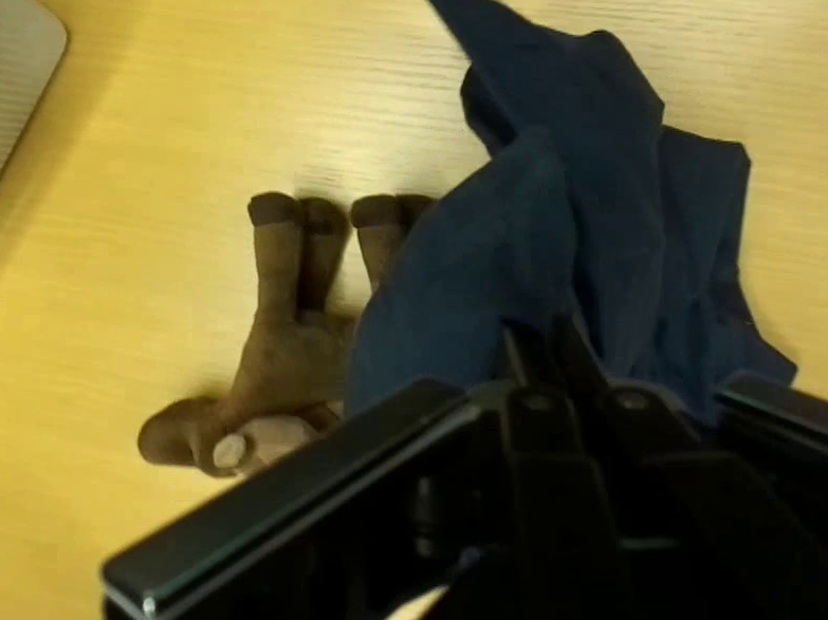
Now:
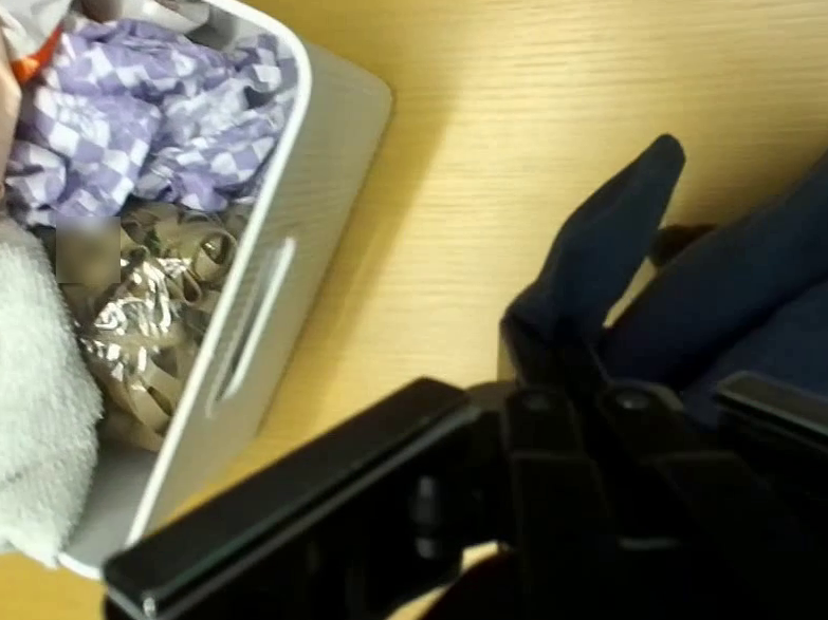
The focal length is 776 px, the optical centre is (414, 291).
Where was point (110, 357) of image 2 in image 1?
out of view
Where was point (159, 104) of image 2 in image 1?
out of view
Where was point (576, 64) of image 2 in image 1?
[233, 38]
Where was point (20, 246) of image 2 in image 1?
out of view
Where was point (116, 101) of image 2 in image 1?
out of view
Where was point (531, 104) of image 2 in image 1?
[191, 66]
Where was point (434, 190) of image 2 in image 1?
[98, 132]
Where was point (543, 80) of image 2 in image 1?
[203, 46]
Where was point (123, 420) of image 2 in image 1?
out of view
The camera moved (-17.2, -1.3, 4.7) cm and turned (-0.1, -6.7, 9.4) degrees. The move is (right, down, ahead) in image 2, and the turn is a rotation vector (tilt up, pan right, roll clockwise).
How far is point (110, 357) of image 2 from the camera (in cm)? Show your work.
Same point in image 1: out of view, so can't triangulate
Estimated depth ≈ 44.4 cm
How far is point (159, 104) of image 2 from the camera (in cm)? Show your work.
Same point in image 1: out of view, so can't triangulate
Estimated depth ≈ 45.8 cm
